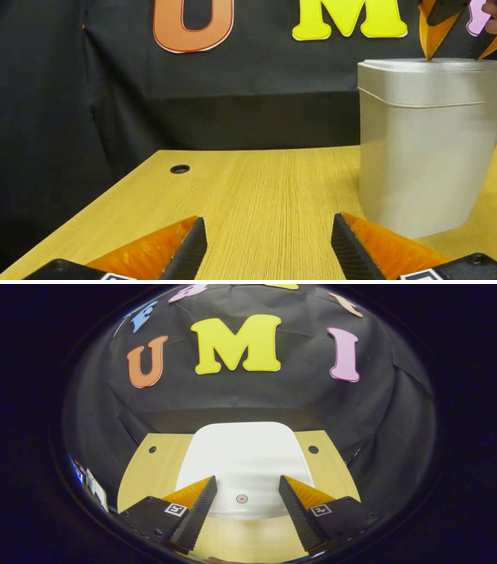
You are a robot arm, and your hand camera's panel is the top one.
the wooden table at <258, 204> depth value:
48cm
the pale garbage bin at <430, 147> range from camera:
25cm
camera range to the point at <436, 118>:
23cm
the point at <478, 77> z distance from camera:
20cm
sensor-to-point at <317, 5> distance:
61cm
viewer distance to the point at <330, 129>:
72cm
